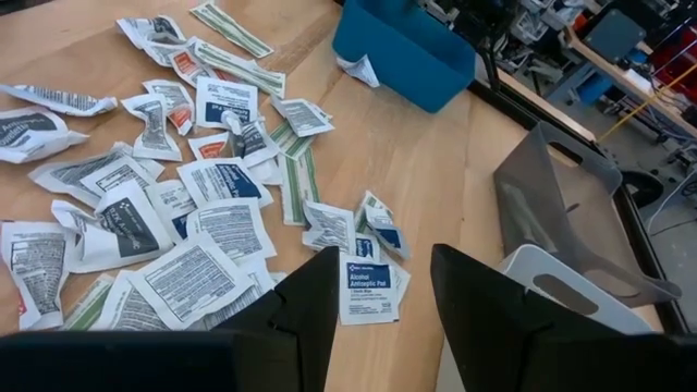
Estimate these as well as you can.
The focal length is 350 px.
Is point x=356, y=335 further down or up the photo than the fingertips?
Down
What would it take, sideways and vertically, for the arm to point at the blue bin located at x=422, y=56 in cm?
Right 7.4 centimeters, up 6.7 centimeters
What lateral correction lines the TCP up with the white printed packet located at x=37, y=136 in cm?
Left 20.3 centimeters
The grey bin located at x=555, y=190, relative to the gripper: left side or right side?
Right
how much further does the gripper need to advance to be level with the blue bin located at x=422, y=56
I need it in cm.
36.3 centimeters
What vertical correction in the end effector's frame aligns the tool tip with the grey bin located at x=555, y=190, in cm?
Down 5.3 centimeters
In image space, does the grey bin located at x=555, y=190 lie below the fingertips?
No
